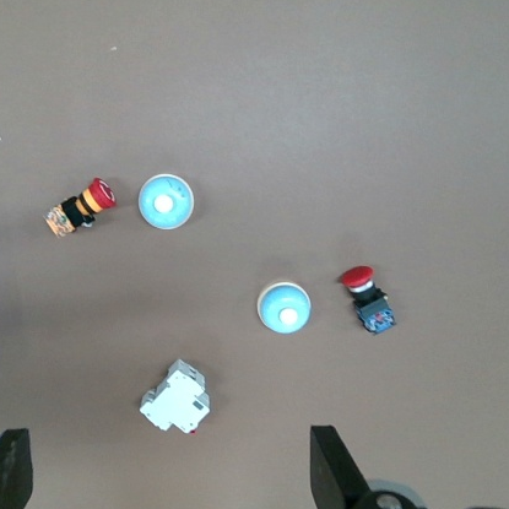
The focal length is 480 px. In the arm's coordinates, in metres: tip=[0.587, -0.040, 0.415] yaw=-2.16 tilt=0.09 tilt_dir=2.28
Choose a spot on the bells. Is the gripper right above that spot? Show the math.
Bells: pixel (167, 201)
Going straight down, the gripper lands at: (197, 244)
Offset right in the picture: about -0.033 m
Offset up in the picture: about 0.054 m
Picture right, in the arm's axes = (cos(yaw), sin(yaw)) = (cos(-2.16), sin(-2.16)) = (-0.556, -0.831)
Picture up, in the arm's axes = (-sin(yaw), cos(yaw)) = (0.831, -0.556)
Move = offset right * picture right + offset up * picture up = -0.033 * (-0.556, -0.831) + 0.054 * (0.831, -0.556) = (0.063, -0.003) m
Goal = tip + move = (0.587, -0.040) + (0.063, -0.003) = (0.650, -0.043) m
Length of the move = sqrt(0.063^2 + (-0.003)^2) = 0.063 m
Lined up (within 0.02 m)? 0.063 >= 0.02, so no
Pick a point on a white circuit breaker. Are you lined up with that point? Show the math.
White circuit breaker: pixel (174, 402)
Going straight down, the gripper lands at: (197, 244)
Offset right in the picture: about -0.029 m
Offset up in the picture: about -0.190 m
Picture right, in the arm's axes = (cos(yaw), sin(yaw)) = (cos(-2.16), sin(-2.16)) = (-0.556, -0.831)
Picture up, in the arm's axes = (-sin(yaw), cos(yaw)) = (0.831, -0.556)
Move = offset right * picture right + offset up * picture up = -0.029 * (-0.556, -0.831) + (-0.190) * (0.831, -0.556) = (-0.142, 0.130) m
Goal = tip + move = (0.587, -0.040) + (-0.142, 0.130) = (0.445, 0.090) m
Length of the move = sqrt((-0.142)^2 + 0.130^2) = 0.193 m
Lined up (within 0.02 m)? 0.193 >= 0.02, so no
